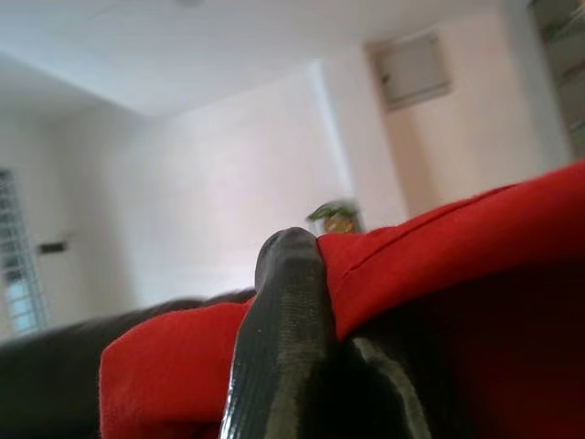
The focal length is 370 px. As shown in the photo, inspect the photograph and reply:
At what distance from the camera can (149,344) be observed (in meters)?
0.083

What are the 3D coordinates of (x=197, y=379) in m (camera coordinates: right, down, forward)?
(-0.019, 0.031, 0.072)

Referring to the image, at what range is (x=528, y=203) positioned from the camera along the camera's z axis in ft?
0.276

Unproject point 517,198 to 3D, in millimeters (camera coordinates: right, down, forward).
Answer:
(53, -5, 87)

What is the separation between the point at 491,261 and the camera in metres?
0.082

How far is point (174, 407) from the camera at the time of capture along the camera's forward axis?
2.84 inches

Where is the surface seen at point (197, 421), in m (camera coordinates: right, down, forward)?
(-0.018, 0.038, 0.070)

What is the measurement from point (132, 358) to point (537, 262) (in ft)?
0.301

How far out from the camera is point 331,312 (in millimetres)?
60

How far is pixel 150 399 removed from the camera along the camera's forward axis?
7.4 centimetres

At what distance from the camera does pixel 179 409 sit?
72 millimetres

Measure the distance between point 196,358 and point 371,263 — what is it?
40 millimetres

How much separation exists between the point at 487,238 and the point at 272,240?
49 millimetres

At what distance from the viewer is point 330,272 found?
6.7 cm

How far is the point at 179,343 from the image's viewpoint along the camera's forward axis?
0.079 m
